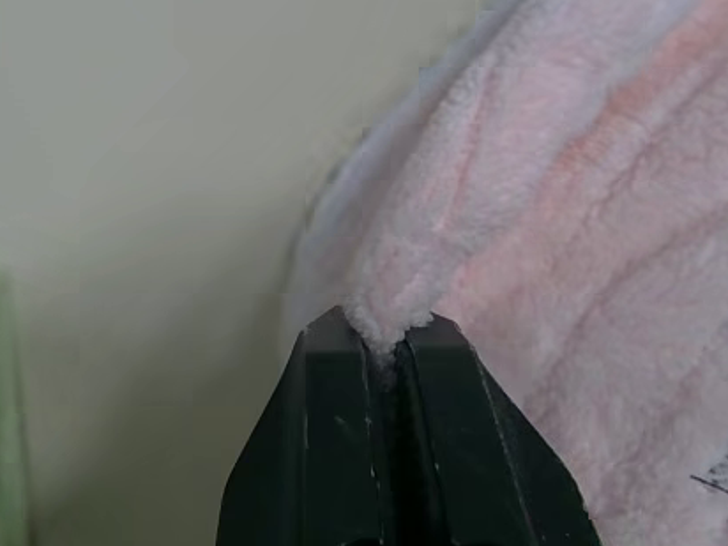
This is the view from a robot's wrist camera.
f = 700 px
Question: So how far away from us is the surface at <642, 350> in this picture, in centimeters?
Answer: The camera is 9.9 centimeters from the surface at <642, 350>.

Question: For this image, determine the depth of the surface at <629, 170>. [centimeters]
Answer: The surface at <629, 170> sits about 10.7 centimeters away.

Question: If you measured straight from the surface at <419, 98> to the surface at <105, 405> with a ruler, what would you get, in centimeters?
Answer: Just about 7.9 centimeters.

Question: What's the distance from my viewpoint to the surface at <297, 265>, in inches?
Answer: The depth is 4.8 inches.

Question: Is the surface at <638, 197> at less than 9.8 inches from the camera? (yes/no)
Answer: Yes.

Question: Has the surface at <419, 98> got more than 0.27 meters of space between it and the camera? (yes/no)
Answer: No.

